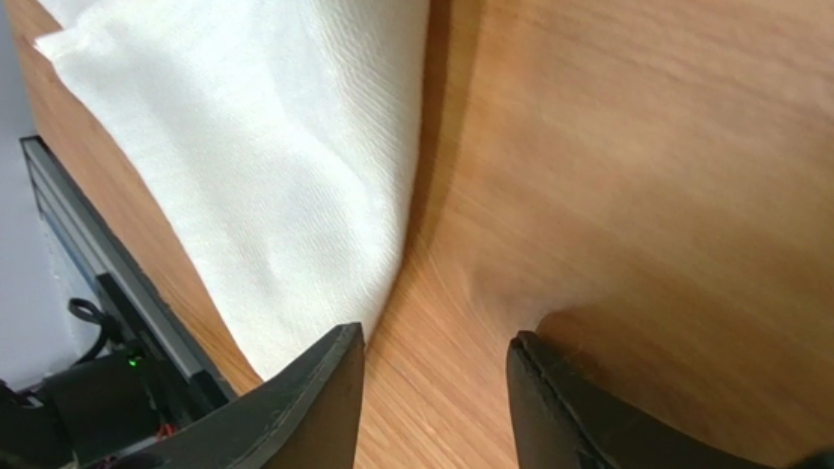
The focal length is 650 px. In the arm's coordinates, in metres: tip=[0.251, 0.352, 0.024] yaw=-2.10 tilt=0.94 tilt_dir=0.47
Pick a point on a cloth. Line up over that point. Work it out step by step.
Cloth: pixel (234, 50)
Going straight down, the gripper lands at: (489, 319)
Gap right in the image: about -0.106 m
Gap up in the image: about 0.056 m
Image right, in the arm's axes = (cos(yaw), sin(yaw)) = (cos(-2.10), sin(-2.10)) = (-0.505, -0.863)
Image up, in the arm's axes = (-sin(yaw), cos(yaw)) = (0.863, -0.505)
Move = gap right * image right + gap up * image up = -0.106 * (-0.505, -0.863) + 0.056 * (0.863, -0.505) = (0.102, 0.063) m
Target = tip + move = (0.251, 0.352) + (0.102, 0.063) = (0.353, 0.415) m
Length of the move = sqrt(0.102^2 + 0.063^2) = 0.120 m
Lined up before moving (within 0.02 m)? 0.120 >= 0.02, so no
